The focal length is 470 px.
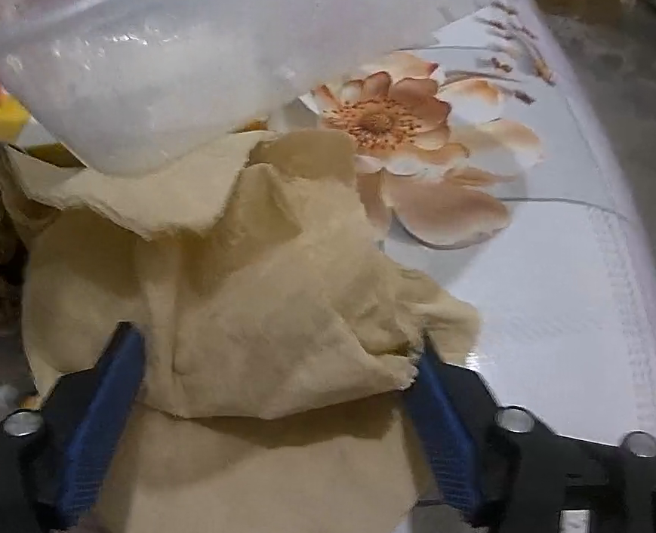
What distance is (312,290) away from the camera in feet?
0.335

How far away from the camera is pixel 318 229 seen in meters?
0.111

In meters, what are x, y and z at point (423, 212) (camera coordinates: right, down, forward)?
(0.034, -0.018, 0.161)

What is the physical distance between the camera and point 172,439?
10.9 cm

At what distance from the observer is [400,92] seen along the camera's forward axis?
7.75 inches

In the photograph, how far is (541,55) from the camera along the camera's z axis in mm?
222

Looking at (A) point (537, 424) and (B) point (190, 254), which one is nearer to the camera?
(A) point (537, 424)

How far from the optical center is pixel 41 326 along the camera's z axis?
4.27 inches

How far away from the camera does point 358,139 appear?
0.181 meters

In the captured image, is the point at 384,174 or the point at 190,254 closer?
the point at 190,254

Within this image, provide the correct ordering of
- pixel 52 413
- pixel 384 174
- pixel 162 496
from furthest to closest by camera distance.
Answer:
pixel 384 174, pixel 162 496, pixel 52 413

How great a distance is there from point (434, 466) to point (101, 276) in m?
0.093

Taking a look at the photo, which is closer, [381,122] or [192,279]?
[192,279]

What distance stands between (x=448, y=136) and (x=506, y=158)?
2.6cm

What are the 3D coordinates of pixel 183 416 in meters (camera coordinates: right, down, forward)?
(-0.035, 0.038, 0.109)

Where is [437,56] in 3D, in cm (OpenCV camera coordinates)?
(5.7, -10.3, 21.2)

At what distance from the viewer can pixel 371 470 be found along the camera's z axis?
11.1 centimetres

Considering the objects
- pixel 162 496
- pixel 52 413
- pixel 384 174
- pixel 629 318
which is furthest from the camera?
pixel 384 174

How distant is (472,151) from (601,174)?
0.062 meters

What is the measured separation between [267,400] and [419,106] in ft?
0.471

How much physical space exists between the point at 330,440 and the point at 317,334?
33 millimetres

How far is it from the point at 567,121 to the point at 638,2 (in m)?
1.728

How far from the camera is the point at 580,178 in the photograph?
170mm
